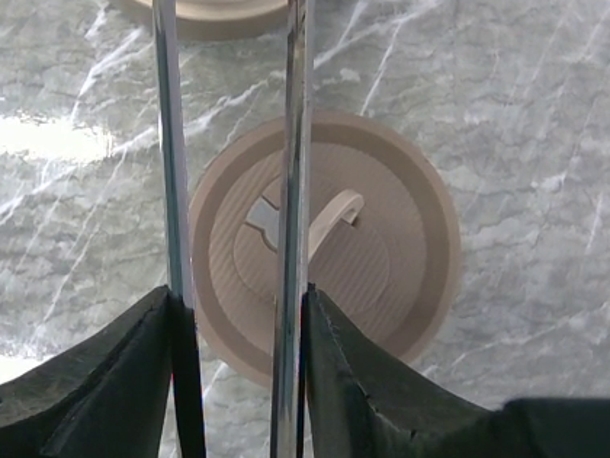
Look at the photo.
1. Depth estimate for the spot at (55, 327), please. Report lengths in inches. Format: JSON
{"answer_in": 8.9}
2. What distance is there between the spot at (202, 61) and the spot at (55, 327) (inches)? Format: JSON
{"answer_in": 4.9}
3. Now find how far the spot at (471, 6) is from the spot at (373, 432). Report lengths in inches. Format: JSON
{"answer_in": 9.5}
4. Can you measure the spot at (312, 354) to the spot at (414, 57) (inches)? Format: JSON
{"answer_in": 6.8}
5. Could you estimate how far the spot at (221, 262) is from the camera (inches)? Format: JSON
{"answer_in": 8.8}
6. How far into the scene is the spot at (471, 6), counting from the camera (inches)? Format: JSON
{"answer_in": 10.1}
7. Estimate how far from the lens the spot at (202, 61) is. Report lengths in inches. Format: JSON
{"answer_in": 9.2}
